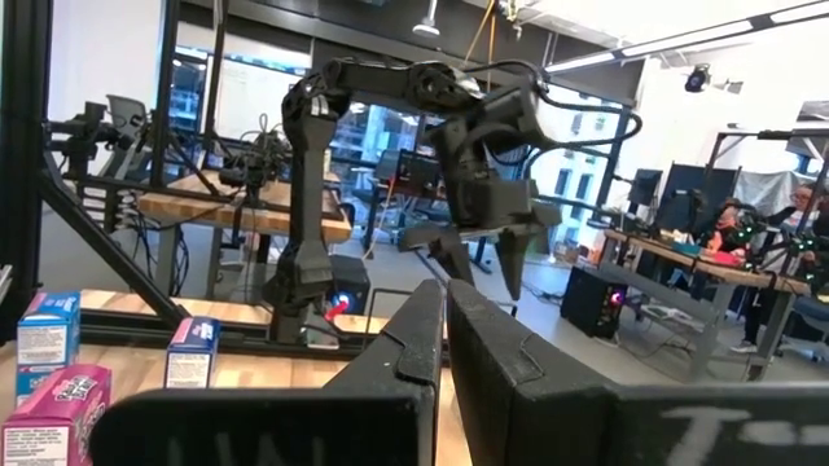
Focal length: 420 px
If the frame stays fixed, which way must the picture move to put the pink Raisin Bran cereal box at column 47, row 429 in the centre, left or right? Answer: right
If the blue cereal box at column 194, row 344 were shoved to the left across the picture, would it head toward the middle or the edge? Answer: the edge
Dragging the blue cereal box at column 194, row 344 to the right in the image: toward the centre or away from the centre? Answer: toward the centre
